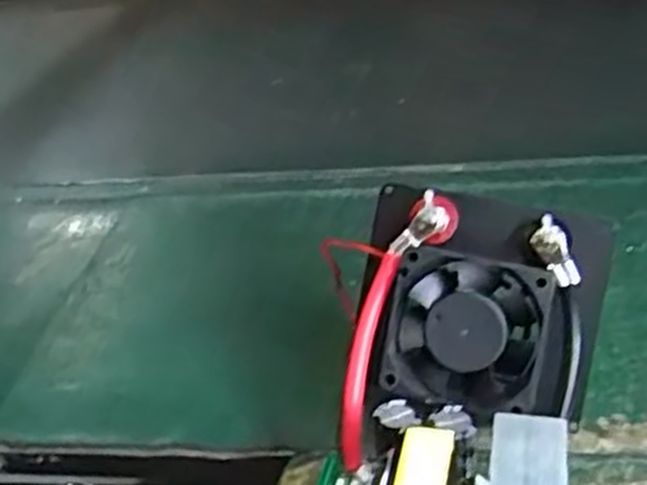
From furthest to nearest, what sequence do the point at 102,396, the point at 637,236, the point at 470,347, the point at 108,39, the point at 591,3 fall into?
the point at 108,39 > the point at 591,3 > the point at 637,236 > the point at 102,396 > the point at 470,347

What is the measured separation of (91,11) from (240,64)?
0.913 ft

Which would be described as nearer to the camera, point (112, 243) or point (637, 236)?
point (637, 236)

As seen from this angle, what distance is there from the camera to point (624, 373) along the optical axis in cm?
37.6

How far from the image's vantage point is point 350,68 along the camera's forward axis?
142.5 centimetres

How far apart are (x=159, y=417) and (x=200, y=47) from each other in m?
1.166

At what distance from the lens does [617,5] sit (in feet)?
4.264

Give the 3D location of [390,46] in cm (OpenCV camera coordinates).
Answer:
(11.3, -33.2, 138.1)

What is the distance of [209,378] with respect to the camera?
418 millimetres

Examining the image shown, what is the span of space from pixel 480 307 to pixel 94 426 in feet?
0.648

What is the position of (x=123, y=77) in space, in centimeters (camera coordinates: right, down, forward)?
(-36.4, -30.0, 147.2)

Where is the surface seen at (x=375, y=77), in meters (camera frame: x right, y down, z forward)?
(0.089, -0.284, 1.406)

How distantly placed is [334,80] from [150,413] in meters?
1.101

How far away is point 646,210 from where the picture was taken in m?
0.496

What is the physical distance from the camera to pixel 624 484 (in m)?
0.319

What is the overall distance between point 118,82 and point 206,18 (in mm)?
208

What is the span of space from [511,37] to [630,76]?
0.210 metres

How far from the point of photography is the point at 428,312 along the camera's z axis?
0.328m

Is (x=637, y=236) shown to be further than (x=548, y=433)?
Yes

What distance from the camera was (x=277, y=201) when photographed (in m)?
0.566

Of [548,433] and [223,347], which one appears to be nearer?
[548,433]

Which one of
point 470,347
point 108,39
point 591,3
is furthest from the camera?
point 108,39

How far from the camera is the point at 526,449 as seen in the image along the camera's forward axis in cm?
26.2
